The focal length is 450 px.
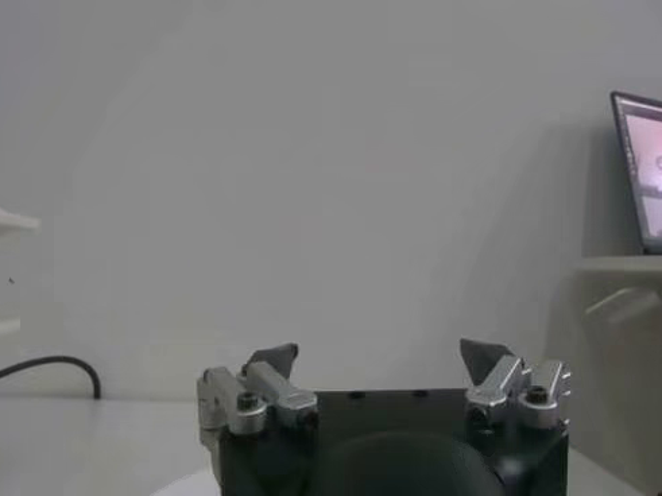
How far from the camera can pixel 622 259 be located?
20.92 inches

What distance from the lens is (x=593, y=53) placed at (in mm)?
675

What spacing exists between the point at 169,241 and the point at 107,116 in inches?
6.55

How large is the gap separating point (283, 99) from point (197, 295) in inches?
10.87

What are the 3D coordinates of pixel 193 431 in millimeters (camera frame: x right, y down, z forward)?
(-140, 189, 468)

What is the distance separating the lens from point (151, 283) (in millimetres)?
566

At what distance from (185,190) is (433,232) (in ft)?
1.09

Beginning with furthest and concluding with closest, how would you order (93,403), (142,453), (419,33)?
(419,33), (93,403), (142,453)

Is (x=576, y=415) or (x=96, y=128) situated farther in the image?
(x=576, y=415)

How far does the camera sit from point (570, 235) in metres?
0.65

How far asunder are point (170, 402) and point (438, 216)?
0.42m

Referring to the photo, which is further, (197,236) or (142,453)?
(197,236)

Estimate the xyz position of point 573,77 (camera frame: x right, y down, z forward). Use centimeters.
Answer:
(38.0, -26.7, 66.7)

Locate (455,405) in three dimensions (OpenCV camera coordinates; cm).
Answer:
(4.6, 5.8, 16.0)

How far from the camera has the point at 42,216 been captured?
55.2 cm

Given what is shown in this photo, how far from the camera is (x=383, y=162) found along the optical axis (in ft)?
2.01

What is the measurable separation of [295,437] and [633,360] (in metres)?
0.72

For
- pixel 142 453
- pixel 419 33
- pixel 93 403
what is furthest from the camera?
pixel 419 33

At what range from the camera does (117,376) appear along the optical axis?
0.56 meters

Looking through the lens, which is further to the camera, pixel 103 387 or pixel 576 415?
pixel 576 415

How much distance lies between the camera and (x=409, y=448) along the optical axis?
0.12m

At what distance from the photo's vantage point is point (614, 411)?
649mm

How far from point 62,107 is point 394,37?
42.9 centimetres
